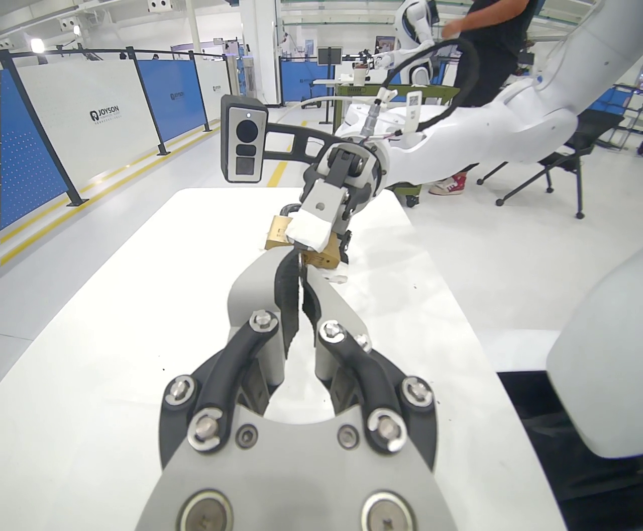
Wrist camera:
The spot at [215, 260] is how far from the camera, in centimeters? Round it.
43 cm

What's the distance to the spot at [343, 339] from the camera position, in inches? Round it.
3 in

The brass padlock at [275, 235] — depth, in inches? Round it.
6 in

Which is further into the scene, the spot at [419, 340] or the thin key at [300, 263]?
the spot at [419, 340]

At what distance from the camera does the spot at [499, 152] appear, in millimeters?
346 mm

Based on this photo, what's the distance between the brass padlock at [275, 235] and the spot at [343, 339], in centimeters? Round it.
8 cm

